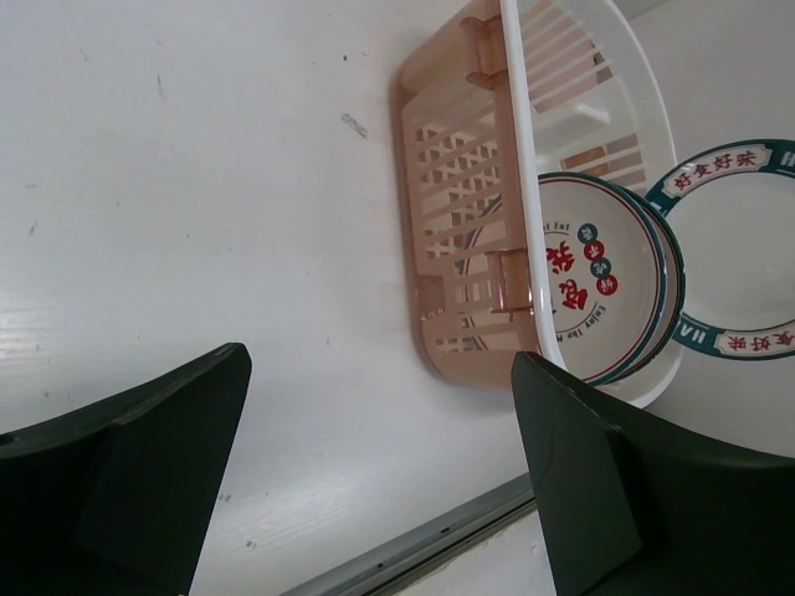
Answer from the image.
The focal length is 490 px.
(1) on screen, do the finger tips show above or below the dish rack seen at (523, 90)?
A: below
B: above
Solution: A
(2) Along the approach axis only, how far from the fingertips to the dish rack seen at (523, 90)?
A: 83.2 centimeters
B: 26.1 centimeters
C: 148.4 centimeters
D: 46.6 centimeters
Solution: B
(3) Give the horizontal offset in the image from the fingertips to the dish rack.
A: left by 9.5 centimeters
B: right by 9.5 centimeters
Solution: B
